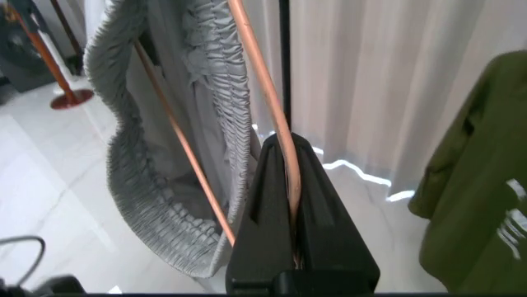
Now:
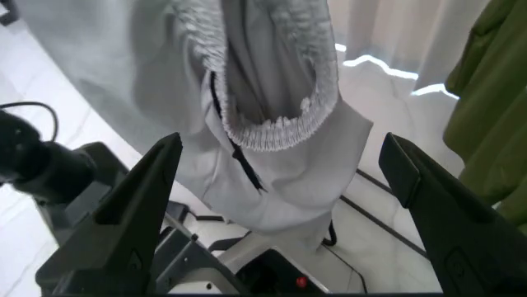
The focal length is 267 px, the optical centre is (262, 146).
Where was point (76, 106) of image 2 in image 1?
[46, 192]
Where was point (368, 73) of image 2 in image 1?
[345, 177]
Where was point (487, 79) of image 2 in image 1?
[457, 213]
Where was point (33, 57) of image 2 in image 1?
[12, 138]
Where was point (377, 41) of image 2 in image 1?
[351, 149]
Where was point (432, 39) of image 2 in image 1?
[400, 152]
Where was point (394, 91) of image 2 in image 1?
[369, 196]
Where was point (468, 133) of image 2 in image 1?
[448, 260]
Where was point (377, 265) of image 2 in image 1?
out of view
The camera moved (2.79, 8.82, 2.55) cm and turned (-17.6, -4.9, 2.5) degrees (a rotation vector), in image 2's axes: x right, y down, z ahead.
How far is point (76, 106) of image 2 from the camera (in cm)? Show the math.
Same point in image 1: (46, 192)
Lens distortion: too large to triangulate
Estimated depth: about 178.2 cm
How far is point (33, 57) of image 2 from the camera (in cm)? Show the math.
Same point in image 1: (12, 138)
Lens distortion: too large to triangulate
Estimated depth: about 224.1 cm
